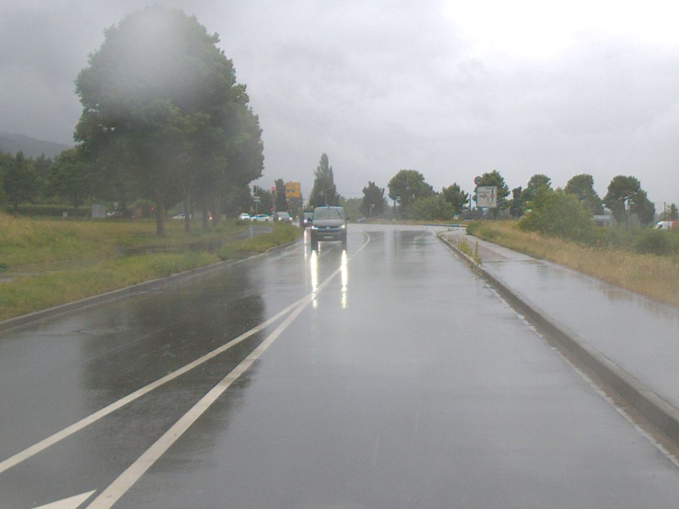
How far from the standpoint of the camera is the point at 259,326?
13.5 m

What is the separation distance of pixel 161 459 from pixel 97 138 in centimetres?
4682

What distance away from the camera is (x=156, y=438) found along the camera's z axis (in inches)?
266

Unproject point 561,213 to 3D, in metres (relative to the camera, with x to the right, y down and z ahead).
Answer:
(13.54, -2.40, 58.73)

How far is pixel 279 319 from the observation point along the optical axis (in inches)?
565

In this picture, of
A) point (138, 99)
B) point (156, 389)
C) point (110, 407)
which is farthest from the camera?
point (138, 99)

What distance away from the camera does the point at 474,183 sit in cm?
7074

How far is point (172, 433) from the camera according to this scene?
6.92 m

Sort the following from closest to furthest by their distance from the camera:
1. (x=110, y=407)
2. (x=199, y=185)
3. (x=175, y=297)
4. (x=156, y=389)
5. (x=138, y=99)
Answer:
(x=110, y=407)
(x=156, y=389)
(x=175, y=297)
(x=138, y=99)
(x=199, y=185)

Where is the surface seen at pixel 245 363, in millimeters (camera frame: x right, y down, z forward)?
(-949, 1050, 10113)

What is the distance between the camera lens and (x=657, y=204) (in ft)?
43.0

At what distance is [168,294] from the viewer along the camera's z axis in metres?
23.9

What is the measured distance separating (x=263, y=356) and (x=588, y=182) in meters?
5.39

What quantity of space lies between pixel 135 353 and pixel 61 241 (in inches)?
910

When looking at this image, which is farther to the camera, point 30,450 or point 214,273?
point 214,273

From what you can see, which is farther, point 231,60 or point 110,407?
point 231,60

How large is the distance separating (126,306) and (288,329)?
9.69m

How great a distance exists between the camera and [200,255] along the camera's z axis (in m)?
27.6

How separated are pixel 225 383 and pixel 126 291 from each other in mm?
11823

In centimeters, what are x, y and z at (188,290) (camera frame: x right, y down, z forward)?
(-403, 90, 2675)

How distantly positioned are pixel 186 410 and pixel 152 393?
3.26 feet

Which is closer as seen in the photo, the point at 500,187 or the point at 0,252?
the point at 0,252

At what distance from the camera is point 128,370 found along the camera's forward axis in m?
9.95
